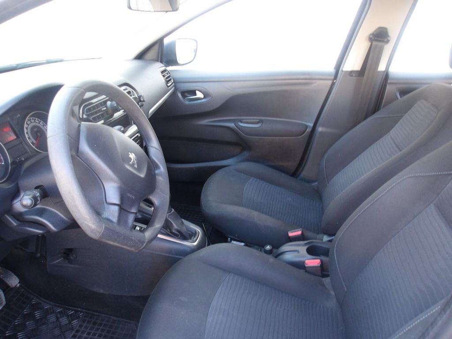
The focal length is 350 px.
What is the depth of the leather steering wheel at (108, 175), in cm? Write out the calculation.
Edge pixels: (82, 80), (136, 251)
Physical size ≈ 39.2 cm
Size in the image = sqrt((136 - 82)^2 + (251 - 80)^2) = 179 px
Depth = focal length * physical size / size in the image = 350 * 39.2 / 179 = 76.6 cm
